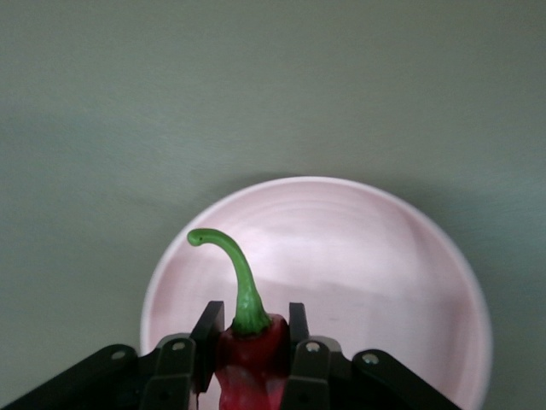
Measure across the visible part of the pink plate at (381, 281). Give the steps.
True size ≈ 18.6 cm
Edges: (165, 252), (485, 308)
Size in pixels = √((485 − 165)² + (308 − 252)²) = 325 px
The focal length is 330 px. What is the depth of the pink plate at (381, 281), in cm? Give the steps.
Depth = focal length × true size / size in pixels = 330 × 18.6 / 325 = 18.9 cm
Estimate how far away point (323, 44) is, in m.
0.206
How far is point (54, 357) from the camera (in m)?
0.232
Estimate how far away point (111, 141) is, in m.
0.219
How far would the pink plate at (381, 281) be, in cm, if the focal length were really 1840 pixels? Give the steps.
Depth = focal length × true size / size in pixels = 1840 × 18.6 / 325 = 105.3 cm
